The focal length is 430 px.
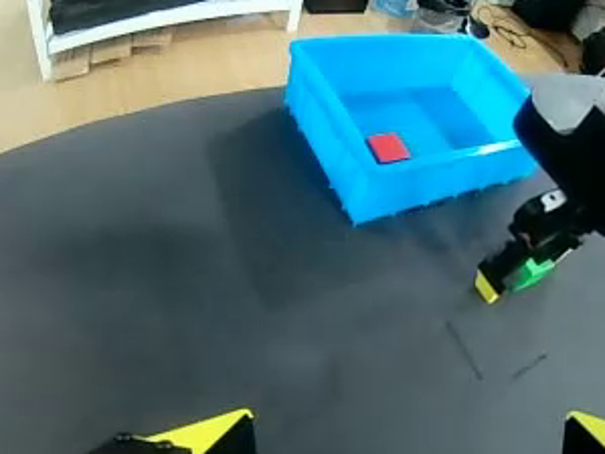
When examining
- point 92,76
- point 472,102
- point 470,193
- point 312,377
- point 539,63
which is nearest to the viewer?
point 312,377

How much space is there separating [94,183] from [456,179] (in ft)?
1.012

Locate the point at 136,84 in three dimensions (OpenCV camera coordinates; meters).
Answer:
(-0.656, -0.539, 1.483)

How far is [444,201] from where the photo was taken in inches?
14.30

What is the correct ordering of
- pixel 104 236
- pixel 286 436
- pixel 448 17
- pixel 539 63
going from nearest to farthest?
1. pixel 286 436
2. pixel 104 236
3. pixel 448 17
4. pixel 539 63

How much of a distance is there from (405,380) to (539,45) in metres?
2.682

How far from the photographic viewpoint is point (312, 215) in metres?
0.340

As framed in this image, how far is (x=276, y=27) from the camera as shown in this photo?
70.89 inches

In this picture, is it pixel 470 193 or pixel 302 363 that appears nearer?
pixel 302 363

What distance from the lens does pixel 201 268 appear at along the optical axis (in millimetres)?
302

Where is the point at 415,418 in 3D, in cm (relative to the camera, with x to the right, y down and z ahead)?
(7.1, 12.6, 25.3)

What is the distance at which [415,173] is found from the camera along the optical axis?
0.299 metres

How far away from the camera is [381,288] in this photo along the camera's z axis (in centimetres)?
30.8

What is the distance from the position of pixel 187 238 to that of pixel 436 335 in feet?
0.650

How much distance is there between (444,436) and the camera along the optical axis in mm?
247

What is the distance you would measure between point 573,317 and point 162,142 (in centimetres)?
39.8

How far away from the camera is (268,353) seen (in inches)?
10.70

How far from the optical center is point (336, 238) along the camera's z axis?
1.083 feet

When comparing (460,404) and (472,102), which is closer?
(460,404)

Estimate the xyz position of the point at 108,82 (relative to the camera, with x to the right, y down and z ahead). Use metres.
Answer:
(-0.784, -0.560, 1.480)

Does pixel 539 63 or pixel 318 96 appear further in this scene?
pixel 539 63

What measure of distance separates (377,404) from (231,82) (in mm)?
1481

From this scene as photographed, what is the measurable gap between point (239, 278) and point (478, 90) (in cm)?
33.5
